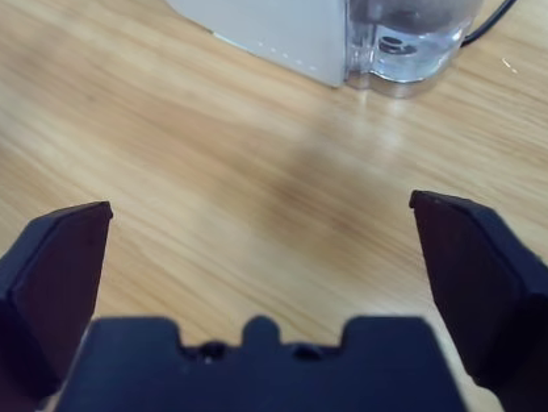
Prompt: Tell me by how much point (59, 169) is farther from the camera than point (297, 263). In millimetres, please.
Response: 55 mm.

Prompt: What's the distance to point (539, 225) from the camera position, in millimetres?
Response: 277 mm.

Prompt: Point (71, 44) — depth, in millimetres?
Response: 381 mm.

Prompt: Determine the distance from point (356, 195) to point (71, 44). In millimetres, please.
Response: 311 mm.

